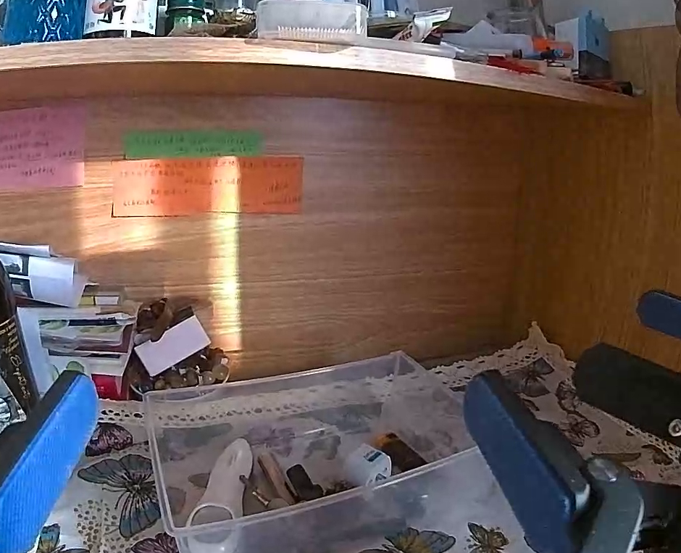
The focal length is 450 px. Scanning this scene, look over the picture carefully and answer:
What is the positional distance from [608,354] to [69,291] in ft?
1.21

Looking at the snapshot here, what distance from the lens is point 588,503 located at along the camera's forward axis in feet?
0.21

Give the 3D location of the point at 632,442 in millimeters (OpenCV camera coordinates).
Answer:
(326, 185, 389)

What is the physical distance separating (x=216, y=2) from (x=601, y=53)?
1.329 feet

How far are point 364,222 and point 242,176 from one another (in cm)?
15.5

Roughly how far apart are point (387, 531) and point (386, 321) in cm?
30.5

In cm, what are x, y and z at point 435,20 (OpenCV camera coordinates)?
(6.6, -16.1, 24.7)

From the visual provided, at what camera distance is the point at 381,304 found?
0.56m

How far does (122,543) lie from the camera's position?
0.844ft

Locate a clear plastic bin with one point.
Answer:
(166, 461)

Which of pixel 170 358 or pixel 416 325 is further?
pixel 416 325

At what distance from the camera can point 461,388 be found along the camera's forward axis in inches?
20.23

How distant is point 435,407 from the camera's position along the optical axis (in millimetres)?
403

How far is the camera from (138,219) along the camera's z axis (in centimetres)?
43.2

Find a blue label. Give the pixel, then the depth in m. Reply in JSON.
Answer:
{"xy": [368, 462], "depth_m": 0.335}

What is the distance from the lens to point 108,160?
1.315ft

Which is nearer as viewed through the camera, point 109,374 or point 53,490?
point 53,490

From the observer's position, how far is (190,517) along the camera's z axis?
0.26 m

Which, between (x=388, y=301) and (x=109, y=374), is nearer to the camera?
(x=109, y=374)
